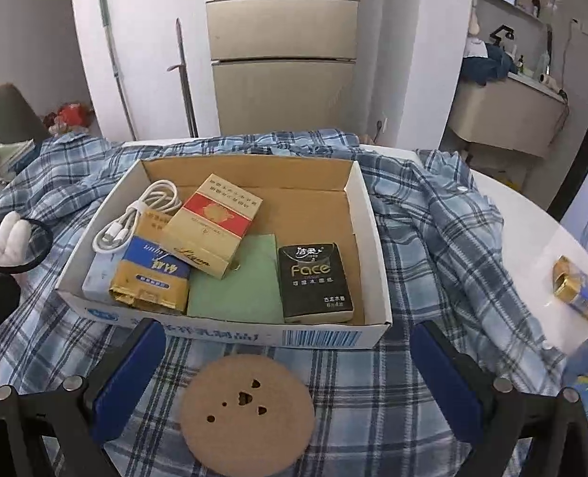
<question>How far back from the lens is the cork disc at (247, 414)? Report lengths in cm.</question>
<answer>14.6 cm</answer>
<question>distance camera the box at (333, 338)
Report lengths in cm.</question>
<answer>17.5 cm</answer>
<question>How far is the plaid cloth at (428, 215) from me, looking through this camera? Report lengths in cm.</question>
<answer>25.4 cm</answer>
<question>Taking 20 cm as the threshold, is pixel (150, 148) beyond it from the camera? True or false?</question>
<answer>True</answer>
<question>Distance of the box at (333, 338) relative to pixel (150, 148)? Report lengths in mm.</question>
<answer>359 mm</answer>
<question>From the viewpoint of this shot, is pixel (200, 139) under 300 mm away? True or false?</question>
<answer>False</answer>
